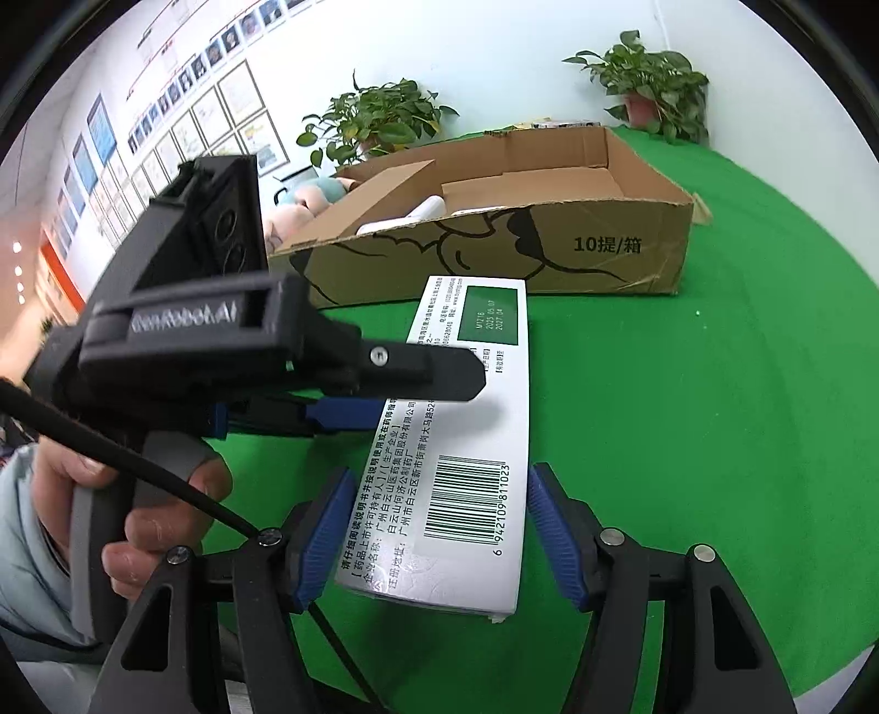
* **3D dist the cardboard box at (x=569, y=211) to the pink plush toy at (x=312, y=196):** 12.3 in.
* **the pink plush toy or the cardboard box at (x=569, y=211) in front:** The cardboard box.
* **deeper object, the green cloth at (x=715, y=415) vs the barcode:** The green cloth.
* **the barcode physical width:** 1.0 in.
